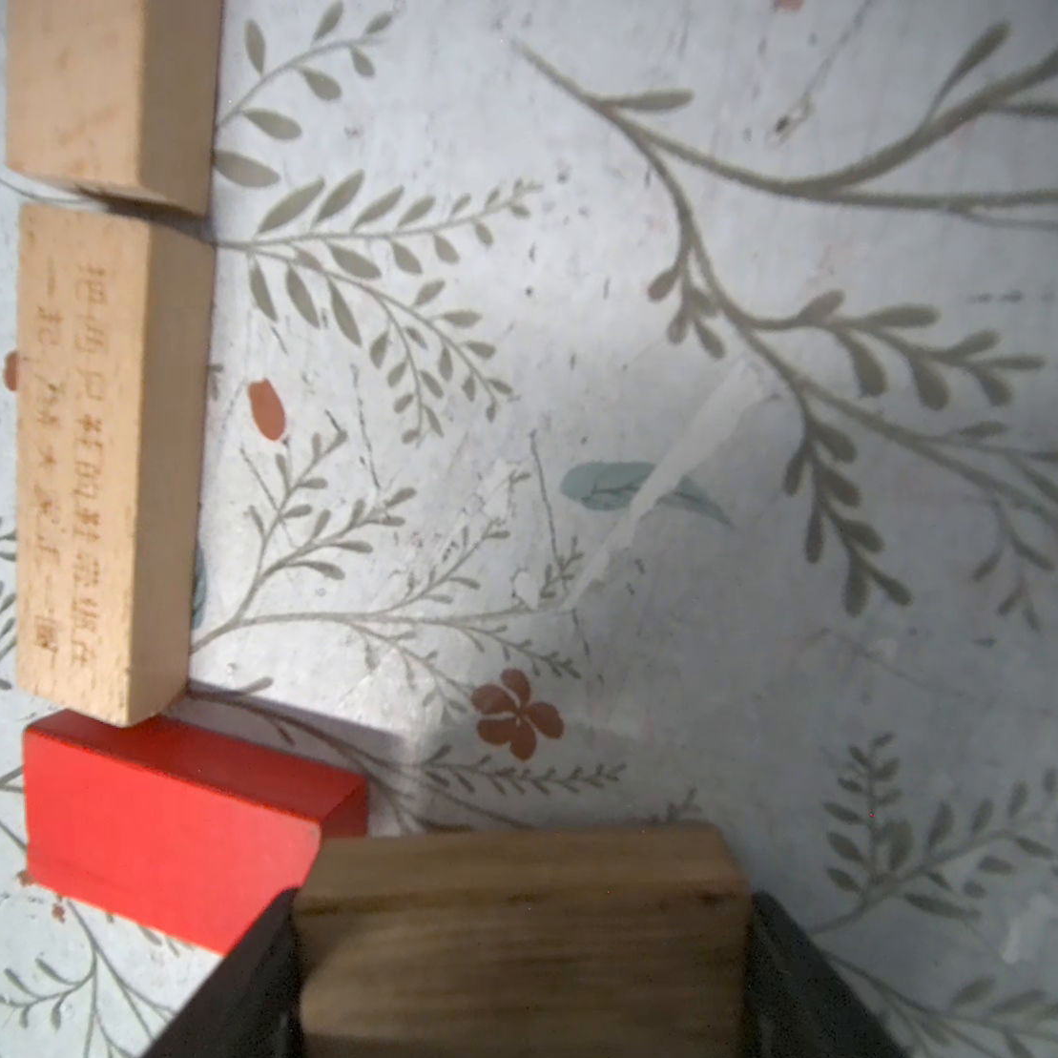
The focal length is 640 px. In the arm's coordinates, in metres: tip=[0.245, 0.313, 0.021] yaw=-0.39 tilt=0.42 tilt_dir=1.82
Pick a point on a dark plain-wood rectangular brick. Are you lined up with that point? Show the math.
Dark plain-wood rectangular brick: pixel (524, 964)
Going straight down, the gripper lands at: (537, 927)
Gap right in the image ≈ 0.002 m
Gap up in the image ≈ 0.007 m (measured parallel to the ground, though from here the point appears below the landing spot)
Image right, in the arm's axes = (cos(yaw), sin(yaw)) = (cos(-0.39), sin(-0.39)) = (0.925, -0.380)
Image up, in the arm's axes = (-sin(yaw), cos(yaw)) = (0.380, 0.925)
Move = gap right · image right + gap up · image up = 0.002 · (0.925, -0.380) + 0.007 · (0.380, 0.925) = (0.005, 0.006) m
New position = tip + move = (0.245, 0.313) + (0.005, 0.006) = (0.250, 0.319) m
Length of the move = √(0.005² + 0.006²) = 0.008 m
Lined up (within 0.02 m)? 0.008 < 0.02, so yes
